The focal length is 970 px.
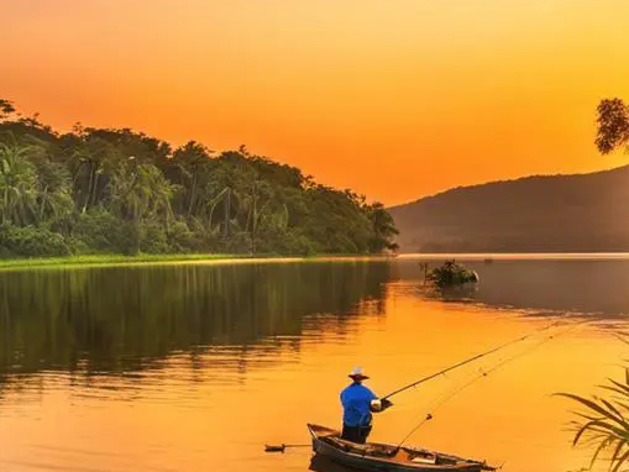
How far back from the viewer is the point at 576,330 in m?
52.5

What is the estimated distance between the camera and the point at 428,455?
19.0 meters

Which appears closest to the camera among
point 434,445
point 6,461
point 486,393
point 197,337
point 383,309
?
point 6,461

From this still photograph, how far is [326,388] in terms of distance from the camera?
30330 mm

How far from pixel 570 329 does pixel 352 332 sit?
12.0 metres

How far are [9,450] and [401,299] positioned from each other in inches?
2420

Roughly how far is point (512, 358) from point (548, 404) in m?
10.6

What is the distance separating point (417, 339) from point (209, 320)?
12667 mm

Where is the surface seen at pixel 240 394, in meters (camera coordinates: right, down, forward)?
(-2.18, 4.67, 28.37)

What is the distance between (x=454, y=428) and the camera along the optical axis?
24.9 m

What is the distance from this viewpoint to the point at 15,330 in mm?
45051

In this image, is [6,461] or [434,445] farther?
[434,445]

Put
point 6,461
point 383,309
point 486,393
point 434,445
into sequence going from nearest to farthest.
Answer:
1. point 6,461
2. point 434,445
3. point 486,393
4. point 383,309

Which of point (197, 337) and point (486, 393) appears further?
point (197, 337)

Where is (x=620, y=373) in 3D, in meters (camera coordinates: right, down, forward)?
(10.18, 4.71, 34.84)

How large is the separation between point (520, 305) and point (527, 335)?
2857cm

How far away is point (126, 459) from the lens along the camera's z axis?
1932cm

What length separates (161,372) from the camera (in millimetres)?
32779

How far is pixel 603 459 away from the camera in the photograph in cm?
2126

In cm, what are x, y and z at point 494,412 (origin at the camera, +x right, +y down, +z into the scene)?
(478, 478, 2719)

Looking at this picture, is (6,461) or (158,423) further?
(158,423)

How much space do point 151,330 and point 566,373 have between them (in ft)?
67.9

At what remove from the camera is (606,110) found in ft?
163
